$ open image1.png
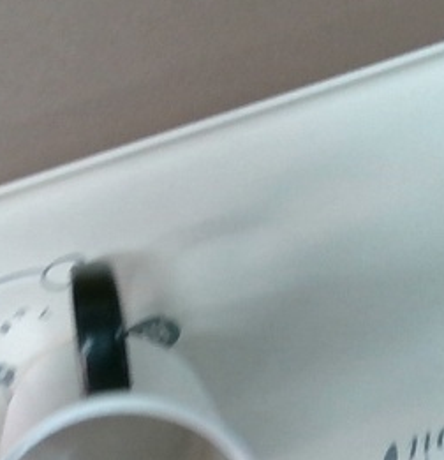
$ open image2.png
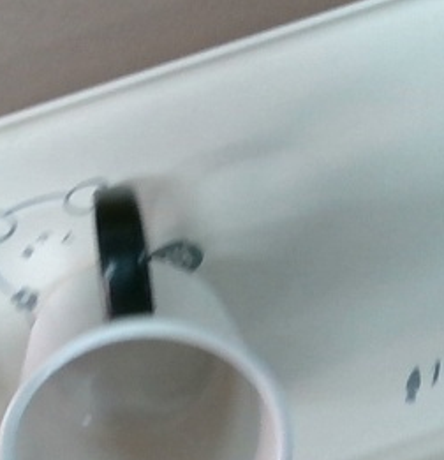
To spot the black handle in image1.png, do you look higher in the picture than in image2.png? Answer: No.
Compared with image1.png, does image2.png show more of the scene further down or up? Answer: Down.
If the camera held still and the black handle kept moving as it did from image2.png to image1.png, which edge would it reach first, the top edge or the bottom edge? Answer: The bottom edge.
